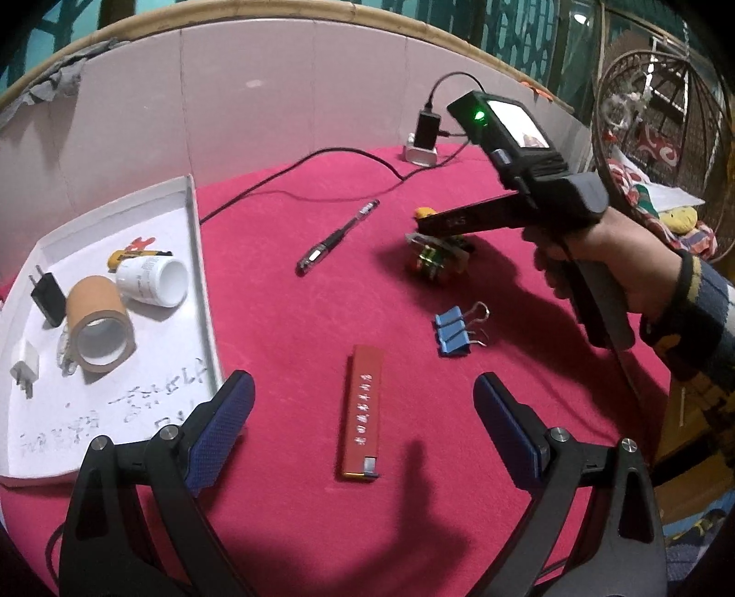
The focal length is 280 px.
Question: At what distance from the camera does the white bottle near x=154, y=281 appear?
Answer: 15.2 centimetres

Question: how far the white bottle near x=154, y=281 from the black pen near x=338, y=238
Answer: 16.1 centimetres

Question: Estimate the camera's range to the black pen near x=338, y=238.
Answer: 25.4 centimetres

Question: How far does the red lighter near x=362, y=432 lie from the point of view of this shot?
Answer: 13.3 centimetres

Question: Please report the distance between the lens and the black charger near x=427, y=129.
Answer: 40.4 centimetres

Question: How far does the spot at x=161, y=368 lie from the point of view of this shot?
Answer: 14.5 centimetres

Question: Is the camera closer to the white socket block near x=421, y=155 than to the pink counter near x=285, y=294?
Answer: No

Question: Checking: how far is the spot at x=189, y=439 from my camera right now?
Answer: 6.4 centimetres

